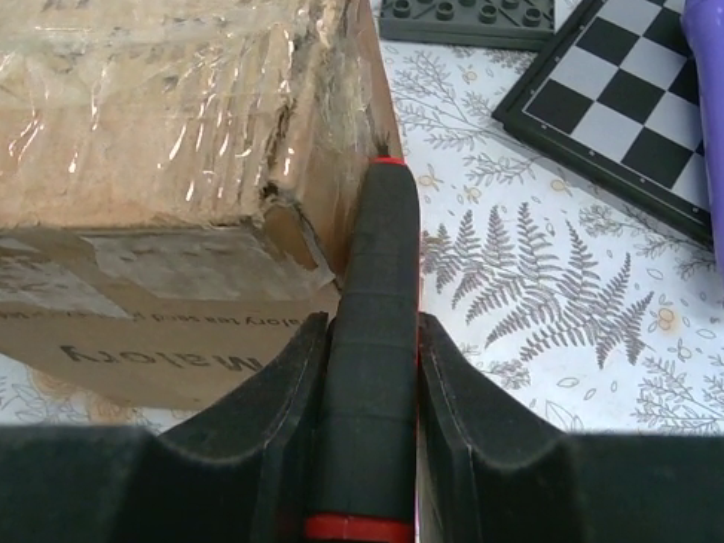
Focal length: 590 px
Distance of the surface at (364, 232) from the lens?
14.3 centimeters.
